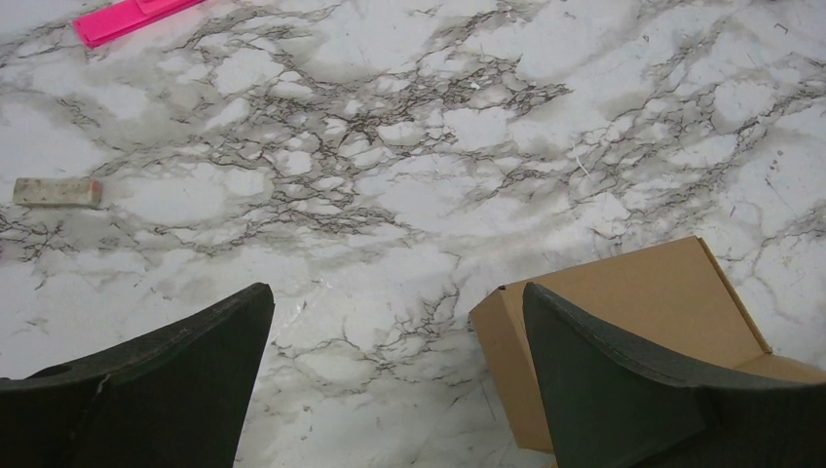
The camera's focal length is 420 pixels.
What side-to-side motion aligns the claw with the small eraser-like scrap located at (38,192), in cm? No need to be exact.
left 28 cm
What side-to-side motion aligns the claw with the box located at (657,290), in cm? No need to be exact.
right 17 cm
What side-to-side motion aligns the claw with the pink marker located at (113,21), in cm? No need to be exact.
left 25 cm
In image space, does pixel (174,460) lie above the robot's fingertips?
no
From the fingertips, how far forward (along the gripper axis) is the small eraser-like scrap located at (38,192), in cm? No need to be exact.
15 cm
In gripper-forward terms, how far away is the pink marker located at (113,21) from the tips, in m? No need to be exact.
0.29 m
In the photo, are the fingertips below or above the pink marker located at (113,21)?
below
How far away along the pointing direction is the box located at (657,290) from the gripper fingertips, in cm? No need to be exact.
7 cm
